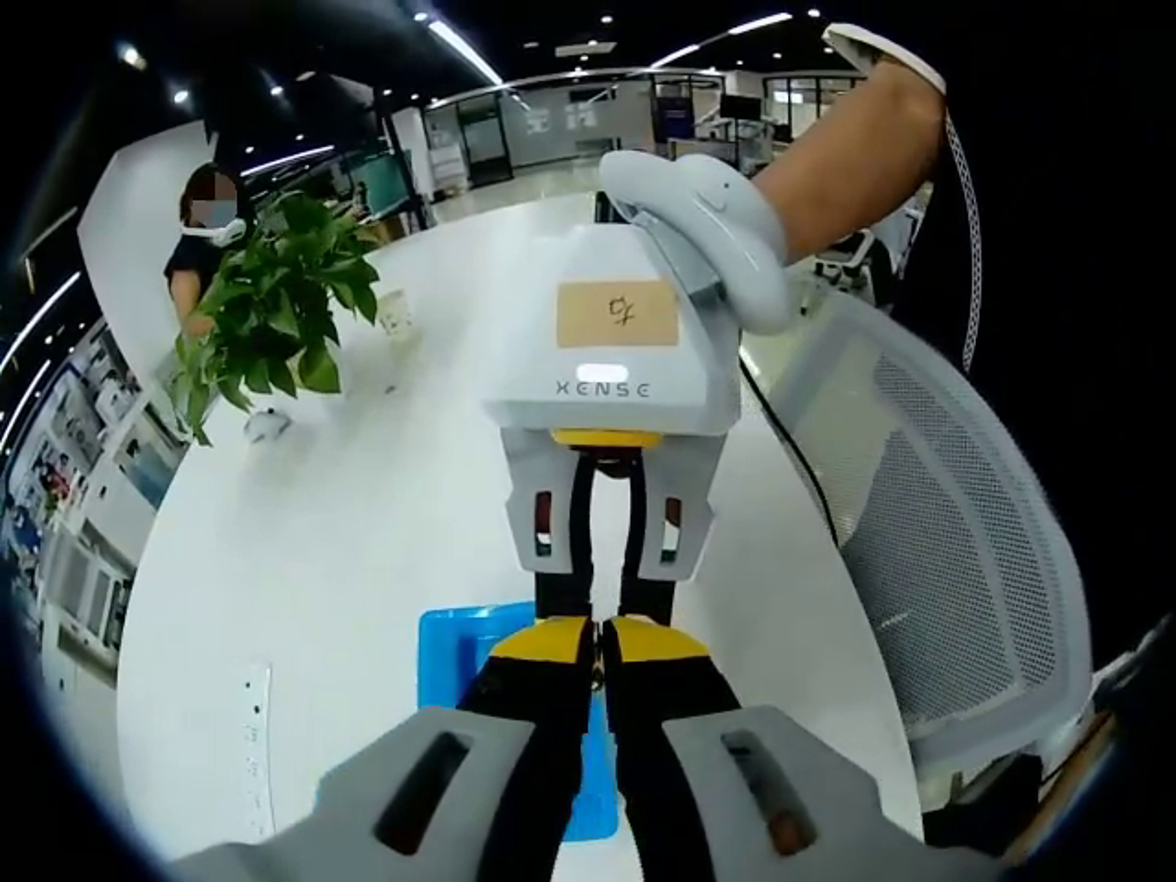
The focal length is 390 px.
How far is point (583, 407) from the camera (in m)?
0.08
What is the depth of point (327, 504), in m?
0.39
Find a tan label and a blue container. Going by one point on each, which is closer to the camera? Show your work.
Tan label: pixel (598, 313), depth ~ 8.0 cm
Blue container: pixel (460, 638), depth ~ 26.8 cm
Compare the depths: 8.0 < 26.8
Closer to the camera: tan label
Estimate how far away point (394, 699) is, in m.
0.24
